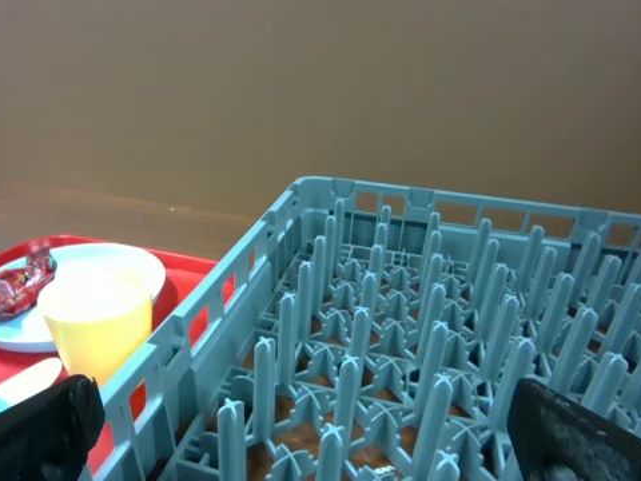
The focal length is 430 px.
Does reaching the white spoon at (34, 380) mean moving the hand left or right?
I'm going with left.
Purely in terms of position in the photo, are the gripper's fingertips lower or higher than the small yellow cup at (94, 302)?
In the photo, the gripper's fingertips appear lower than the small yellow cup at (94, 302).
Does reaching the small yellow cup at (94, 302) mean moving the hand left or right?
I'm going with left.
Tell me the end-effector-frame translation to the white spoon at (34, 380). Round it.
In the end effector's own frame, reaching the white spoon at (34, 380) takes a move of 20 centimetres to the left, 16 centimetres down and 18 centimetres forward.
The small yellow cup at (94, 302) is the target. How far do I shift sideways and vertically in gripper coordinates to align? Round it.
Move the gripper 16 centimetres to the left and 11 centimetres down.
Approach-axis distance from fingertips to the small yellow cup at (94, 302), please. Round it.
20 centimetres from the fingertips.
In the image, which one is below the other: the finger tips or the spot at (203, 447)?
In the image, the spot at (203, 447) is below the finger tips.
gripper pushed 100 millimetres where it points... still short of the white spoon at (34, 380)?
yes
